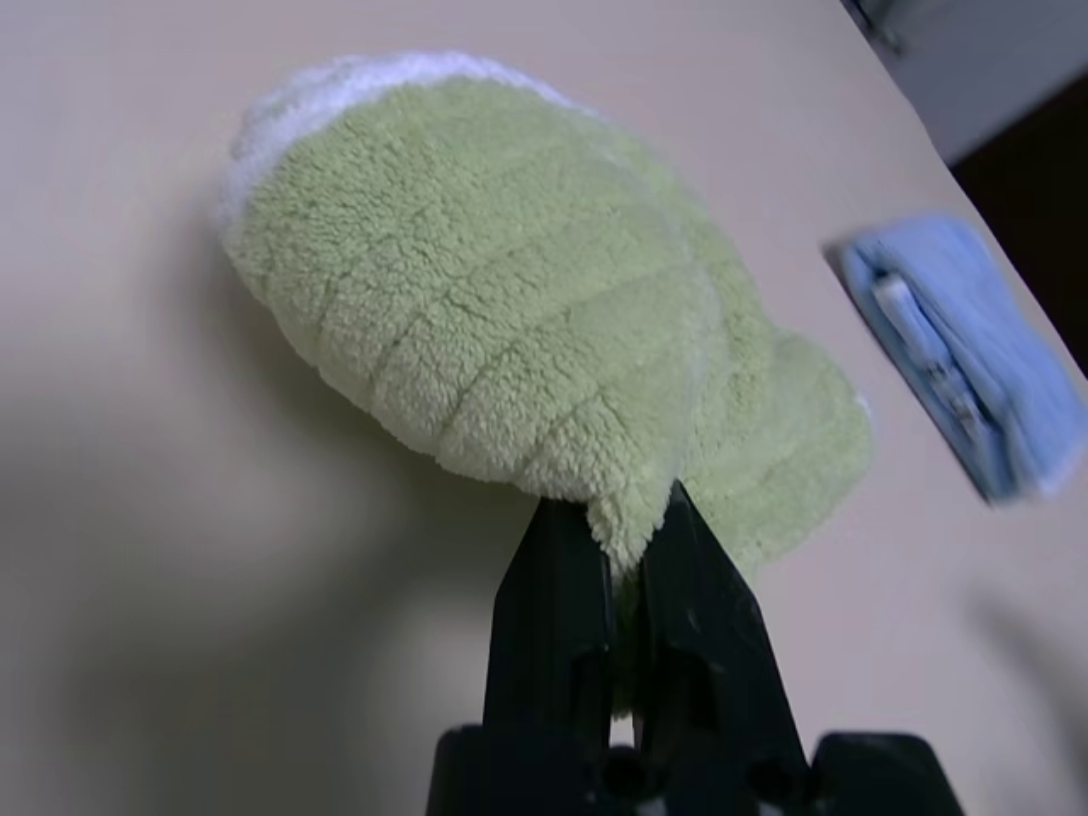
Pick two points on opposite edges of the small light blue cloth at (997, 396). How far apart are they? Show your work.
Physical size ≈ 16.8 cm
Endpoints: (889, 226), (1056, 488)
Size in the image = √((1056 − 889)² + (488 − 226)²) = 311 px
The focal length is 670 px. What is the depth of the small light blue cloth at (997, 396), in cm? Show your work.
Depth = focal length × physical size / size in the image = 670 × 16.8 / 311 = 36.2 cm
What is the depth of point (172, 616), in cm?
12.8
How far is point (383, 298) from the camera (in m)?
0.10
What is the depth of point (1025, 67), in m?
1.50
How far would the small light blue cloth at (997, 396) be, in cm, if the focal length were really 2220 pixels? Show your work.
Depth = focal length × physical size / size in the image = 2220 × 16.8 / 311 = 119.9 cm
